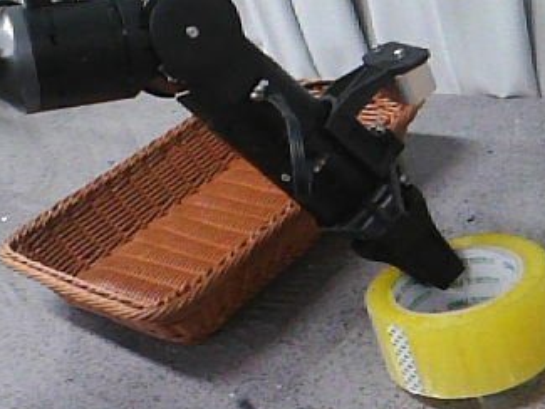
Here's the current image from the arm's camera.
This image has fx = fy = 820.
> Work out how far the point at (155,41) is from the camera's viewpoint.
Maybe 17.4 in.
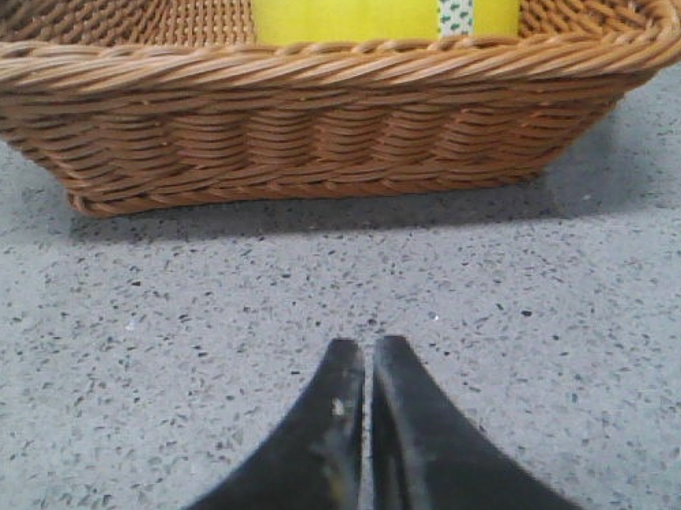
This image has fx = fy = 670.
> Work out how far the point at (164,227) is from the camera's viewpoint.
Maybe 9.1 in.
